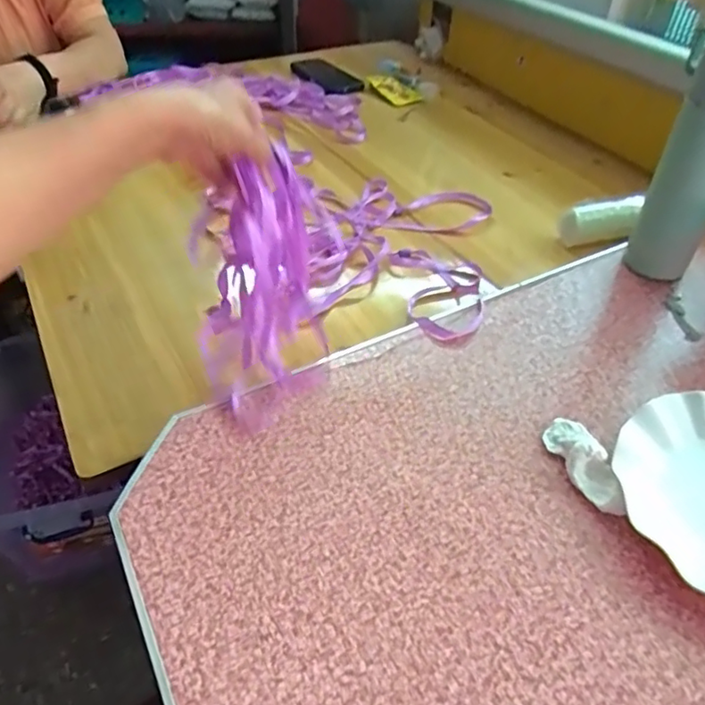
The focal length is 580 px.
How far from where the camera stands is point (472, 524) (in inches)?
16.74

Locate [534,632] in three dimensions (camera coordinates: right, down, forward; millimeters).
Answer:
(116, 178, 372)

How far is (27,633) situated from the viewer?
1057 millimetres

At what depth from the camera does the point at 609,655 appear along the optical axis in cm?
36.2

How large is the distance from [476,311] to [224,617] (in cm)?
36.9

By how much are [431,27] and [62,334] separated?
931 millimetres

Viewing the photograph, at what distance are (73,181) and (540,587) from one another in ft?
1.302

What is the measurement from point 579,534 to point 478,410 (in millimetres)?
128

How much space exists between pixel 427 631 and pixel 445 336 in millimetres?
276

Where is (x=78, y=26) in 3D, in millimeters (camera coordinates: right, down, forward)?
(-505, -601, 1074)

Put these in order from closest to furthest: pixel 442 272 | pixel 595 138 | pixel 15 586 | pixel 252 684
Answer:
1. pixel 252 684
2. pixel 442 272
3. pixel 595 138
4. pixel 15 586

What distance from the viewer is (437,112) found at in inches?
39.26

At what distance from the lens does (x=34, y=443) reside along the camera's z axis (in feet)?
3.970

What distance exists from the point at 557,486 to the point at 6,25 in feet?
4.051

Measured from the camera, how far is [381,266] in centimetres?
68.9

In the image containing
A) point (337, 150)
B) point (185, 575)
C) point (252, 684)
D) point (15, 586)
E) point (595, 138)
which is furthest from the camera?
point (15, 586)

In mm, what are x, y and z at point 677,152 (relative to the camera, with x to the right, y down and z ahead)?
(308, -190, 552)

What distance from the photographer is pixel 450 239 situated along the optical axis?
72.5 cm

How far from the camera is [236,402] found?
1.663 ft

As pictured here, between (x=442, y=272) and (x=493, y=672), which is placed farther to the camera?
(x=442, y=272)

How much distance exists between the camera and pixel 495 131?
95.3 centimetres

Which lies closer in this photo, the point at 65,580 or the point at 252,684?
the point at 252,684

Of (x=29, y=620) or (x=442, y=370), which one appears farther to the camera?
(x=29, y=620)
